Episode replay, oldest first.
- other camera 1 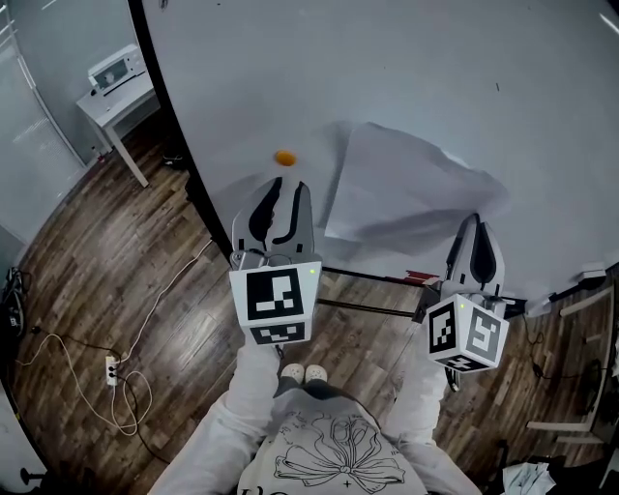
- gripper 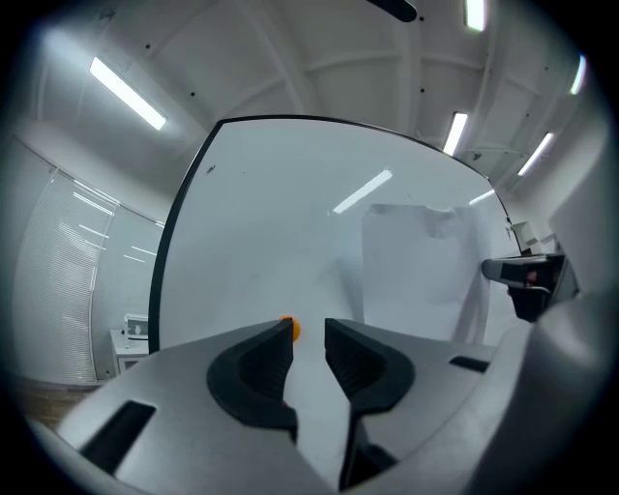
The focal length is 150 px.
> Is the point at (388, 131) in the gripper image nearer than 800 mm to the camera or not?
yes
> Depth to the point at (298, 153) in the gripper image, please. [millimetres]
261 mm
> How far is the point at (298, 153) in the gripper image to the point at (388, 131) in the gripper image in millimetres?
344 mm
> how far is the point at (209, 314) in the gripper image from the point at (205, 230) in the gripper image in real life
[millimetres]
119 mm
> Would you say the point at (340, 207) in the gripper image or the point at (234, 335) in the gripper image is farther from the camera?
the point at (340, 207) in the gripper image
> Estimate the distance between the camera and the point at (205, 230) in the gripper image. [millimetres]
189 mm
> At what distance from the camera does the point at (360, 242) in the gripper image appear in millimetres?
203 mm
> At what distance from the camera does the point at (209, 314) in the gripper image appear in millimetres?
151 mm
